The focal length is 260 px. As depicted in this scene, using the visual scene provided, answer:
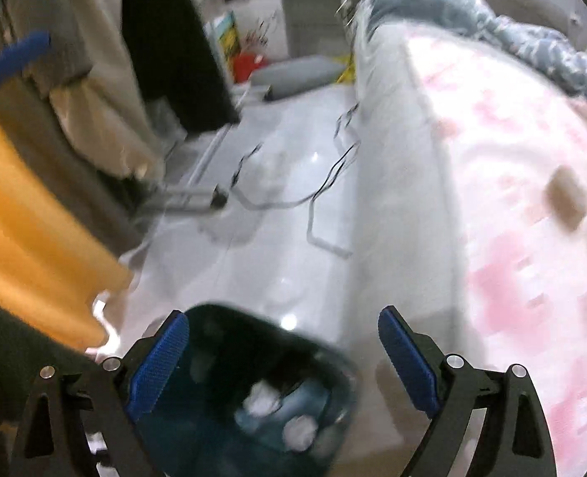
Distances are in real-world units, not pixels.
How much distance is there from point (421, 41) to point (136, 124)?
0.571 meters

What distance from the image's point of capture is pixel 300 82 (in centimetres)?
106.2

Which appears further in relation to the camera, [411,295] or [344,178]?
[344,178]

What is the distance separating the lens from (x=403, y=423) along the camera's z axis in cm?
10.6

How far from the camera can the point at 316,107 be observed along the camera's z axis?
1013mm

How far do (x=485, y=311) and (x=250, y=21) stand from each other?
163.0 cm

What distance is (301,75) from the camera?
41.83 inches

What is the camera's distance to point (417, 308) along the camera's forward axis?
0.455 feet

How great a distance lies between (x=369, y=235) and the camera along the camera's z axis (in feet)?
0.857

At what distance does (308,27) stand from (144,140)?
147.9 centimetres

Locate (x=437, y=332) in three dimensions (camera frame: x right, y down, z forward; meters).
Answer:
(0.078, 0.050, 0.116)

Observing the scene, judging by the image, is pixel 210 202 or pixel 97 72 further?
pixel 210 202

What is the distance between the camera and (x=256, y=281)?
1.956 feet

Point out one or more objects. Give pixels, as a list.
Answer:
- dark green trash bin (208, 449)

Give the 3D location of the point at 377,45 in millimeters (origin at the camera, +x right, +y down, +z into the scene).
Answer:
(235, -521, 522)

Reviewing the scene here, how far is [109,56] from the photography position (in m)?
0.233

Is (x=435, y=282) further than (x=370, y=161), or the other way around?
(x=370, y=161)

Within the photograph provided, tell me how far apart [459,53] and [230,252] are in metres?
0.702
